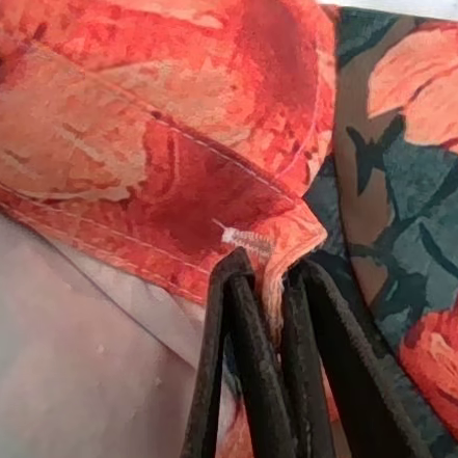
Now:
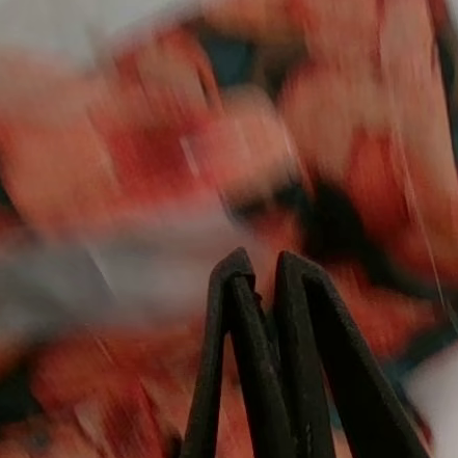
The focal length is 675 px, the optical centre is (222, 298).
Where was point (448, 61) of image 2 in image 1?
out of view
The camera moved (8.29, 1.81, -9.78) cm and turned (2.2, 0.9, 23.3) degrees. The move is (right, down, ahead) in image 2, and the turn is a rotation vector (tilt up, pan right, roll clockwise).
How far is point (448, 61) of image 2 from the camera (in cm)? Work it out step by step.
Same point in image 1: out of view, so can't triangulate
Depth by eye ≈ 21.2 cm
